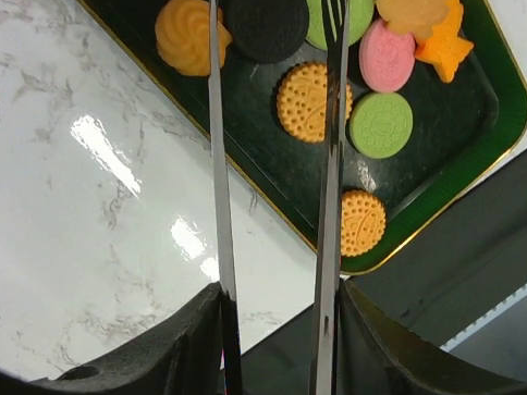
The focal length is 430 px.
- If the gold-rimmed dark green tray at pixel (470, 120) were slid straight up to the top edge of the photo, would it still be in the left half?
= no
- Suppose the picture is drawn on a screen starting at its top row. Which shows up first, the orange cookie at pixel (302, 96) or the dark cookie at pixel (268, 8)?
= the dark cookie
